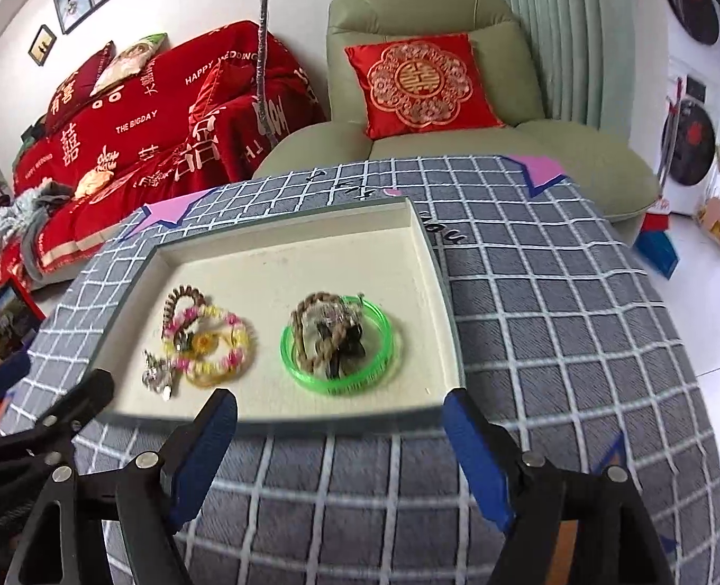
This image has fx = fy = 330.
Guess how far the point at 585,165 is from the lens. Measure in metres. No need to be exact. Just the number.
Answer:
0.55
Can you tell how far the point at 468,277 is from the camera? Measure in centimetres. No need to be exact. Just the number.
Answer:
25
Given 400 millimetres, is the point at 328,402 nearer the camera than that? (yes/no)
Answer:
yes
